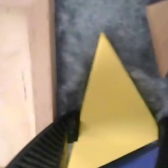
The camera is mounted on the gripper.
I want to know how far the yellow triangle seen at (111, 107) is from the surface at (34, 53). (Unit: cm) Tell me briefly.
Between the yellow triangle seen at (111, 107) and the surface at (34, 53), the distance is 4.7 cm.
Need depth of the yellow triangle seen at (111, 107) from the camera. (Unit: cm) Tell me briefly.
Looking through the camera, the yellow triangle seen at (111, 107) is about 10.7 cm away.
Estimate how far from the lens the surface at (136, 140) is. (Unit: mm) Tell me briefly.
The depth of the surface at (136, 140) is 113 mm.
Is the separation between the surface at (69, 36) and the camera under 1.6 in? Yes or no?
no
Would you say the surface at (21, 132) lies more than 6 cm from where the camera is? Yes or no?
yes
